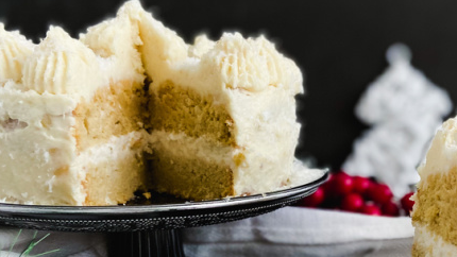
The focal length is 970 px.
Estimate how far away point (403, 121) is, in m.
0.811
